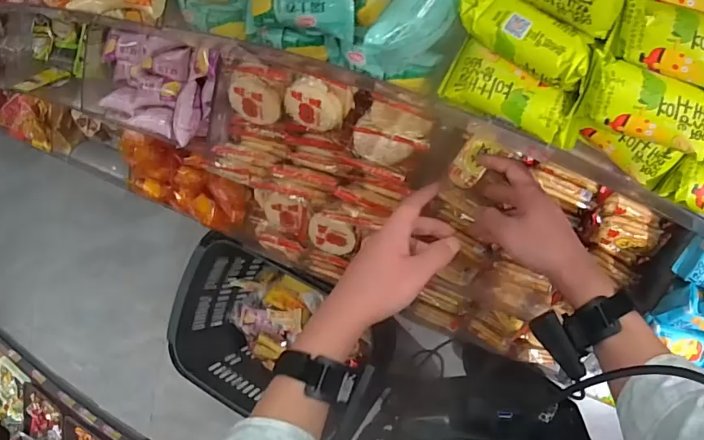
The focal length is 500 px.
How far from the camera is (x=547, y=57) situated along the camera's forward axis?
30.8 centimetres

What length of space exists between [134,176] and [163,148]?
12.1 centimetres

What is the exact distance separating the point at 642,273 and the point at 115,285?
179.6 centimetres

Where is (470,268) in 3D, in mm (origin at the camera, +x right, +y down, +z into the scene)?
(145, 59, 602)

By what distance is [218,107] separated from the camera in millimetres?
653

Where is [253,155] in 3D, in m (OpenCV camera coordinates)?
(-0.131, -0.087, 0.650)

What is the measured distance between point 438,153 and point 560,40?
259 millimetres

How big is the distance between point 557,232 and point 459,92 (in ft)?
0.549

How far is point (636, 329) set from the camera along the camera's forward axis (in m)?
0.369

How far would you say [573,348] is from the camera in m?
0.413

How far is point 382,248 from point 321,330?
0.296 ft

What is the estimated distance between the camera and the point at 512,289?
76.9 centimetres

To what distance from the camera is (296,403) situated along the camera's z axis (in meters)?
0.385

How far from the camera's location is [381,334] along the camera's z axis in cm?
103.2

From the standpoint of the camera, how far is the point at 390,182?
0.625m

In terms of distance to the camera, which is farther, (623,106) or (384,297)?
(384,297)

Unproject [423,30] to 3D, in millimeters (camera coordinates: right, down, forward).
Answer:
(45, -138, 343)

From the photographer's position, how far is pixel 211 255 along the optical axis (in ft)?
3.833

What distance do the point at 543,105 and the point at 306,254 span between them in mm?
537
